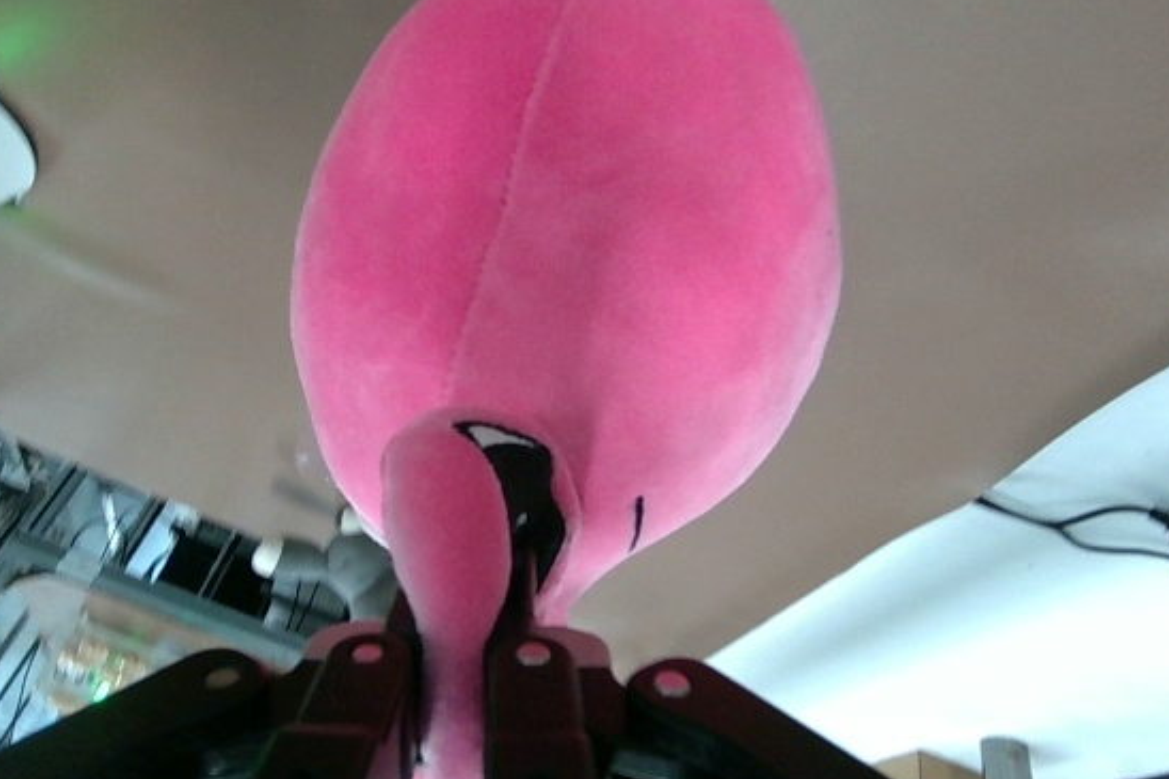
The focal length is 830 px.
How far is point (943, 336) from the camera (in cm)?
66.0
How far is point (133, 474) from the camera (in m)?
1.216
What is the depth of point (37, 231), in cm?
85.6
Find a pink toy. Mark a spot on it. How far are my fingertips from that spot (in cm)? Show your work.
Where the fingertips would meet: at (469, 628), depth: about 16.4 cm
Pink toy: at (566, 269), depth: about 16.8 cm
Ahead = object depth - fingertip depth = 16.8 - 16.4 = 0.4 cm
Right of the fingertips: about 1.9 cm
Down from the fingertips: about -7.2 cm
Total distance = sqrt(ahead^2 + right^2 + down^2) = sqrt(0.4^2 + 1.9^2 + (-7.2)^2) = 7.5 cm
